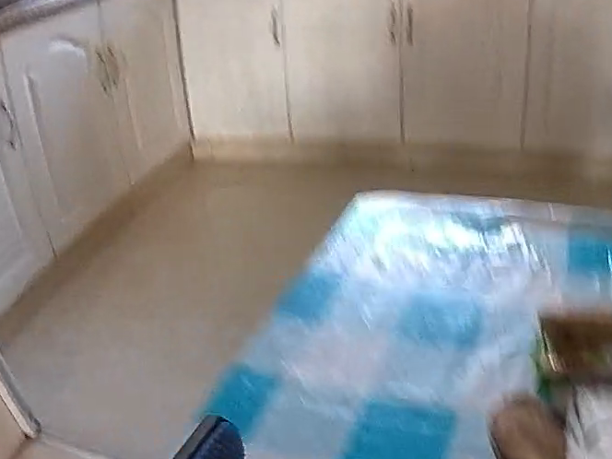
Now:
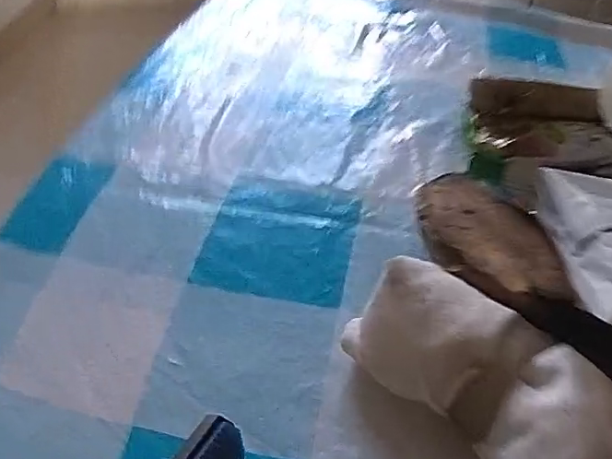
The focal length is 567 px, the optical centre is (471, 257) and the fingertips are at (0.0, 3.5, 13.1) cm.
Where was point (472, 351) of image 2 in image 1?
out of view
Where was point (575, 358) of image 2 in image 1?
out of view
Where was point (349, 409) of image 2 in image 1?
out of view
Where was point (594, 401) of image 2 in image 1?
out of view
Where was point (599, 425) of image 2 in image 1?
out of view
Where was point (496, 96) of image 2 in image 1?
[555, 328]
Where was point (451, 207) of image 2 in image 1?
[510, 423]
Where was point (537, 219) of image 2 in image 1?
[566, 426]
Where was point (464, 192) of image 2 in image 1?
[523, 409]
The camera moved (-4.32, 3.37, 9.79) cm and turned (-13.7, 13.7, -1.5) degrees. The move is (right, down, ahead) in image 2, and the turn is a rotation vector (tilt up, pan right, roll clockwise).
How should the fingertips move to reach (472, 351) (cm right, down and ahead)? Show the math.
Same point in image 1: out of view, so can't triangulate
Depth by eye ≈ 15.3 cm
Right of the camera = (x − centre x) × depth ÷ focal length = (472 − 471) × 15.3 ÷ 567 = 0.0 cm
Down from the camera = (y − centre y) × depth ÷ focal length = (351 − 257) × 15.3 ÷ 567 = 2.5 cm
From the fingertips = (right, down, depth) − fingertips = (0.0, 2.5, 15.3) − (0.0, 3.5, 13.1) = (0.0, -1.0, 2.2) cm
Between the fingers? no
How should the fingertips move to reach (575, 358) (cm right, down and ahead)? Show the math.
Same point in image 1: out of view, so can't triangulate
Depth by eye ≈ 15.4 cm
Right of the camera = (x − centre x) × depth ÷ focal length = (575 − 471) × 15.4 ÷ 567 = 2.8 cm
Down from the camera = (y − centre y) × depth ÷ focal length = (358 − 257) × 15.4 ÷ 567 = 2.7 cm
From the fingertips = (right, down, depth) − fingertips = (2.8, 2.7, 15.4) − (0.0, 3.5, 13.1) = (2.8, -0.8, 2.3) cm
Between the fingers? no
